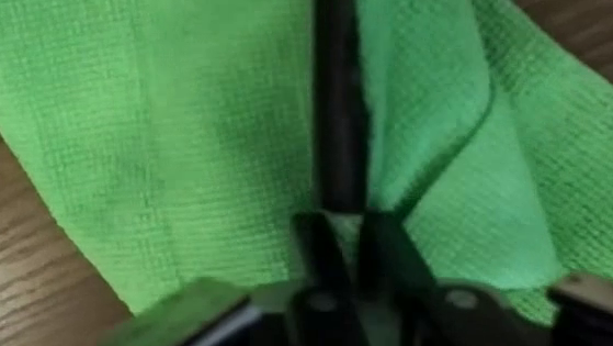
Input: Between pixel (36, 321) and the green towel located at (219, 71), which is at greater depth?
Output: Pixel (36, 321).
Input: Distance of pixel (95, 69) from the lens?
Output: 0.192 m.
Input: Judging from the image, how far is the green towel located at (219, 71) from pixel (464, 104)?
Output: 0.055 m.
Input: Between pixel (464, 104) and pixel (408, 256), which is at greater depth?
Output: Pixel (464, 104).
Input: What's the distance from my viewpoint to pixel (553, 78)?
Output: 0.187 m.
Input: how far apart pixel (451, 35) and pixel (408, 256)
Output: 0.050 m.
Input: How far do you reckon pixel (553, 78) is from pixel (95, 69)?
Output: 0.106 m.
